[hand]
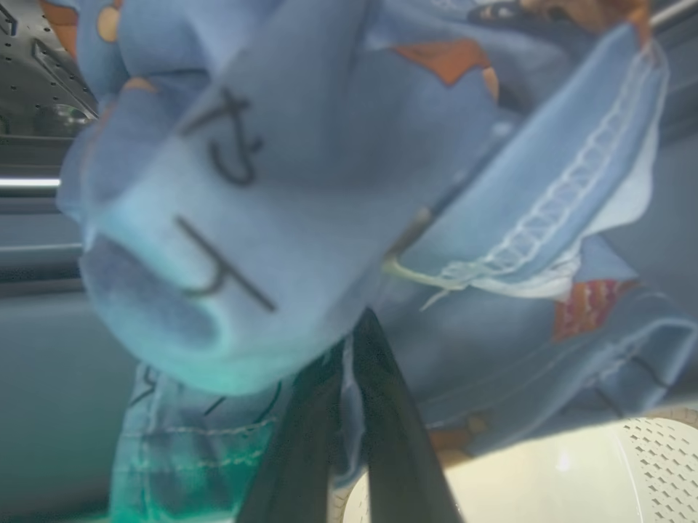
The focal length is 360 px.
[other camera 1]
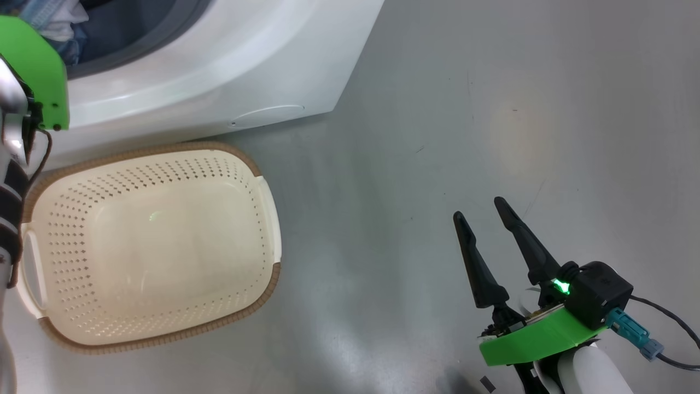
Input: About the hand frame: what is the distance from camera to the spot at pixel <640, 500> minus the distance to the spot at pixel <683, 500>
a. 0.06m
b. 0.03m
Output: a. 0.06m
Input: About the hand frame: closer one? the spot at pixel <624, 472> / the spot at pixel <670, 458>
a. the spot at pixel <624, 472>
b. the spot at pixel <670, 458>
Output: b. the spot at pixel <670, 458>
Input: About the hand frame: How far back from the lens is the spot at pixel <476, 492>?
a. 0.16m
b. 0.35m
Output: b. 0.35m
